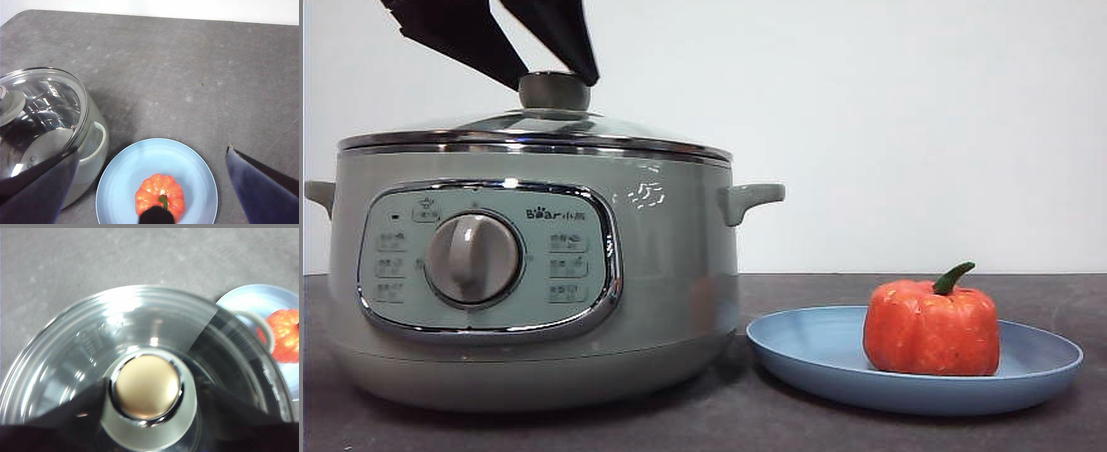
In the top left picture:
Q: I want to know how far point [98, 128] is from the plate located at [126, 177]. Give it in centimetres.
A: 11.9 centimetres.
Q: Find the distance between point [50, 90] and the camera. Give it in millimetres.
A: 406 millimetres.
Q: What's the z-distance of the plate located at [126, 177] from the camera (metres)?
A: 0.391 metres.
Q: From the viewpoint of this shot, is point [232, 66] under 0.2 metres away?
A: No.
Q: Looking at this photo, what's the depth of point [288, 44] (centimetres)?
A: 56.4 centimetres.
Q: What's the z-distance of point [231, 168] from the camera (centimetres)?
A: 12.2 centimetres.
